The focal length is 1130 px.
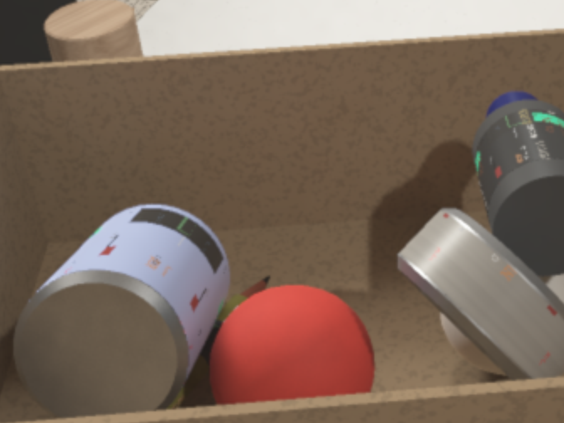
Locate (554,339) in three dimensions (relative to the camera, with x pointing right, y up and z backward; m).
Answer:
(0.107, -0.051, -0.438)

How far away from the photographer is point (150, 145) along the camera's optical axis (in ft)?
2.105

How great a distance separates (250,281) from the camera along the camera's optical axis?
63.7 cm

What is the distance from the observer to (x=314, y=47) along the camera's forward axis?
60.2 cm

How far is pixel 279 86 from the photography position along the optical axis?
61.6cm

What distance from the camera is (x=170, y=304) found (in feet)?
1.602

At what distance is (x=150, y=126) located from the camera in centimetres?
63.4

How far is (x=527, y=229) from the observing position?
1.566 ft

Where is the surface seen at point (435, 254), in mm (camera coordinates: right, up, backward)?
(61, -17, -450)

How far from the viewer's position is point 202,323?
520mm

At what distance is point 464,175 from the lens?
648 millimetres

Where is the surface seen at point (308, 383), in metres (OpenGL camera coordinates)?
(0.012, -0.074, -0.491)
